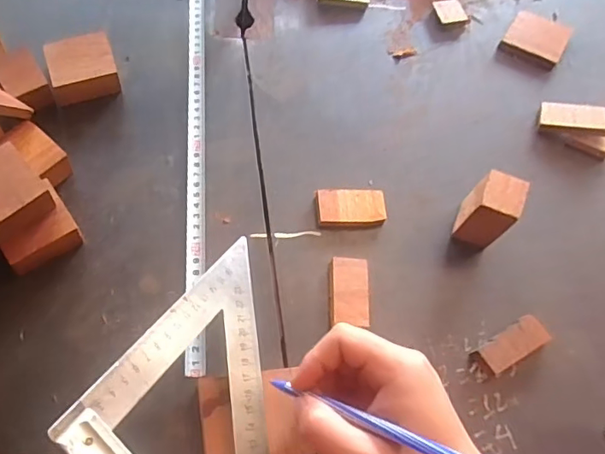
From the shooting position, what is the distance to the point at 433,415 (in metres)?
0.297

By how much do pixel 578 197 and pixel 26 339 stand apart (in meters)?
0.467

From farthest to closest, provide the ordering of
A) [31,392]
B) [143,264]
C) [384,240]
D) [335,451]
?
[384,240] > [143,264] > [31,392] > [335,451]

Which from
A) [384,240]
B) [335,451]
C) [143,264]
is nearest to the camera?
[335,451]

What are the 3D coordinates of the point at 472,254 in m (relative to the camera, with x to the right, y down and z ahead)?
(0.132, 0.021, 0.460)

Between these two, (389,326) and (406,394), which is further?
(389,326)

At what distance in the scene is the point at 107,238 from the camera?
0.407m

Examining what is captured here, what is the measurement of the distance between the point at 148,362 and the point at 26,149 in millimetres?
216

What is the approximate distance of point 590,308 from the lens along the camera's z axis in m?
0.452

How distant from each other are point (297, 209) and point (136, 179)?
0.142 meters

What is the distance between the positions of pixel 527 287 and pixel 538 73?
0.232 metres

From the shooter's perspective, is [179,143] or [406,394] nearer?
[406,394]

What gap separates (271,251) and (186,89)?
0.589 ft

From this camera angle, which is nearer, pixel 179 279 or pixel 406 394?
pixel 406 394

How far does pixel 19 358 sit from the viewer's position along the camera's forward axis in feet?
1.161

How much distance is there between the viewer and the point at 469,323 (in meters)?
0.434

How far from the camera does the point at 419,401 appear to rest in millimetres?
297

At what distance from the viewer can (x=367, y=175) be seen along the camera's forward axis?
477 mm

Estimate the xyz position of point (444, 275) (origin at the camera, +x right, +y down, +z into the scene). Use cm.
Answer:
(10.9, 3.8, 45.2)

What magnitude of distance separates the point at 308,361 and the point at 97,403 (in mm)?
125

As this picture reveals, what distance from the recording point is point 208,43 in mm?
517

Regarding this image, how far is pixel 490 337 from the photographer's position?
42.7 centimetres

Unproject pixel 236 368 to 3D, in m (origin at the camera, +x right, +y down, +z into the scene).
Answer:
(-0.046, 0.093, 0.346)
